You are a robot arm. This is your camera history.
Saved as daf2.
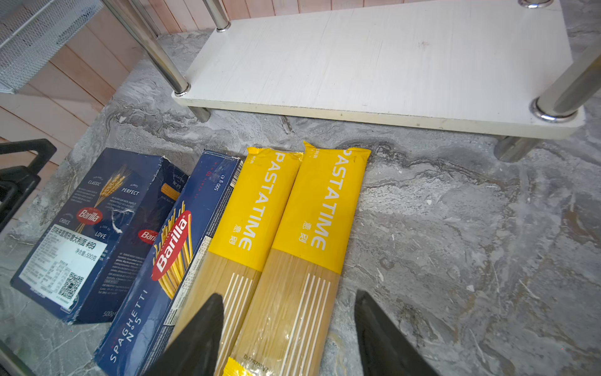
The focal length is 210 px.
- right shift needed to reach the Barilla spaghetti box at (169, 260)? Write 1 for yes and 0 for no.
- 0
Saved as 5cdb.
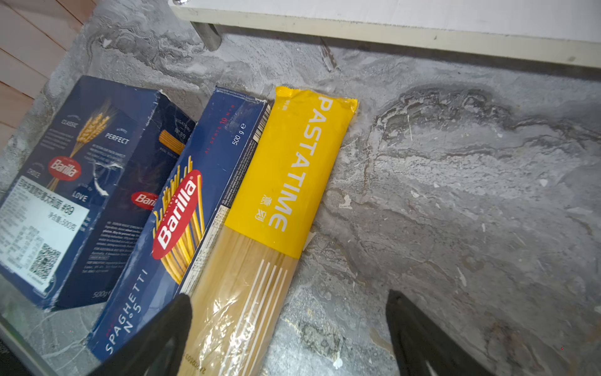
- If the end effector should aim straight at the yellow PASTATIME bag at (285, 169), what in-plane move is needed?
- Left by 0.4 centimetres and up by 1.2 centimetres.
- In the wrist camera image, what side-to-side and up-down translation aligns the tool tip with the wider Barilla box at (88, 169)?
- Left by 18.9 centimetres and up by 1.3 centimetres.
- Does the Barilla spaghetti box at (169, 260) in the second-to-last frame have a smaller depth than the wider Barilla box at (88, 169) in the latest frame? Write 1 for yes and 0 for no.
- 0
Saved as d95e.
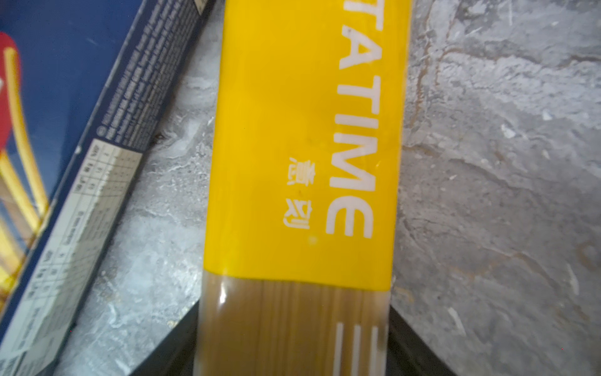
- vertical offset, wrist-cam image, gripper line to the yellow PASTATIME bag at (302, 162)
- Up by 6.4 centimetres.
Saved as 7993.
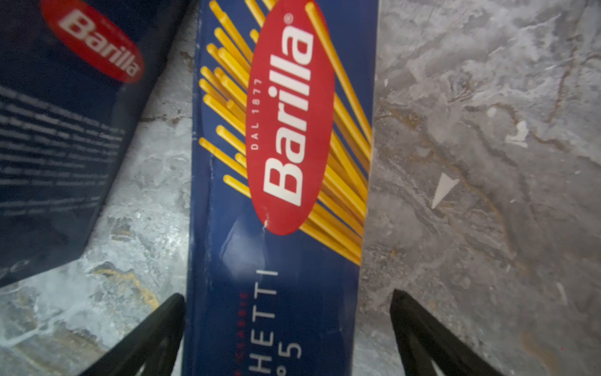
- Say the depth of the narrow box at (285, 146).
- 7.4 centimetres.
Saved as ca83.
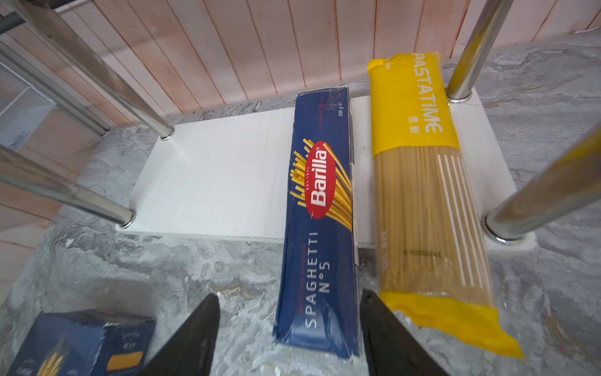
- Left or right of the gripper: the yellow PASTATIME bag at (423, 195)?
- Right.
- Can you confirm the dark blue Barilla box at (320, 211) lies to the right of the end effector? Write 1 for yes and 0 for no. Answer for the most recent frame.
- 1
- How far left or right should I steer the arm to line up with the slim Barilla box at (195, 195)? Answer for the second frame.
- Left by 9.0 centimetres.
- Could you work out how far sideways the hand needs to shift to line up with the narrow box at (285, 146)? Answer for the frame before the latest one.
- Left by 0.2 centimetres.
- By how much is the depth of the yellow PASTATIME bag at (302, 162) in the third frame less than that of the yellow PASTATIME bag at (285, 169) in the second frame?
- 13.0 centimetres.
